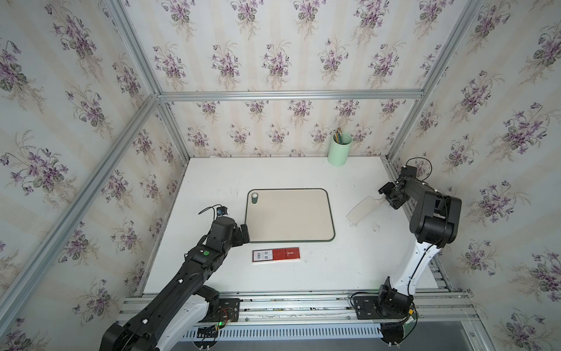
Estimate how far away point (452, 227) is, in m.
0.550
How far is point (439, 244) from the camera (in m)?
0.560
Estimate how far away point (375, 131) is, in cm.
115.9
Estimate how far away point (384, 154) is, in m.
1.271
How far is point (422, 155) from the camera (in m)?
1.026
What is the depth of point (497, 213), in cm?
69.7
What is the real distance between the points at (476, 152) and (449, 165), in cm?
12.1
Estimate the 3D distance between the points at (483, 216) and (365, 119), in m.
0.624
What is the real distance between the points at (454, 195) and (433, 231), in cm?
43.2
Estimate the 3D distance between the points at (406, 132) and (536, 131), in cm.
53.7
